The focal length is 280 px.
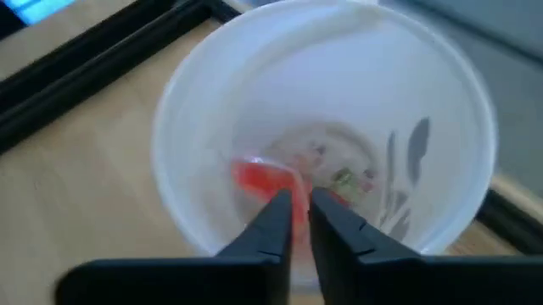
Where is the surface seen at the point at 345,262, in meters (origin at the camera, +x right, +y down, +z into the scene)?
(0.016, 0.025, 0.063)

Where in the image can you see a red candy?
(254,180)

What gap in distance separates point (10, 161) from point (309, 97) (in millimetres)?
302

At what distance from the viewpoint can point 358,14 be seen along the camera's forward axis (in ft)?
0.478

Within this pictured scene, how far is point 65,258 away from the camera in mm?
222

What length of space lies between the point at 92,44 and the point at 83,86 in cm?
5.4

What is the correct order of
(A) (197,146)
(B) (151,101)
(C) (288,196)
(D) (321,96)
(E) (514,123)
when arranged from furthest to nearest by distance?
(E) (514,123) > (B) (151,101) > (D) (321,96) > (A) (197,146) > (C) (288,196)

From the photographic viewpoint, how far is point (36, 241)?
0.759 feet

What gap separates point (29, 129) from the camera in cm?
28.2

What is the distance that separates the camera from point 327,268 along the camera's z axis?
3.00 inches

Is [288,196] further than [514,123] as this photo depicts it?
No

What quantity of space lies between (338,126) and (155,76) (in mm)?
210

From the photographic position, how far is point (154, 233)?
223 millimetres

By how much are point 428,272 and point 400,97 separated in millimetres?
145

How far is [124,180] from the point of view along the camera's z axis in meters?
0.248

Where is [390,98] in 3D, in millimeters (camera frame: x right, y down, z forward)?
(69, -33, 168)

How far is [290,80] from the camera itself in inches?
7.37

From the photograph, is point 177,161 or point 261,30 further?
point 261,30
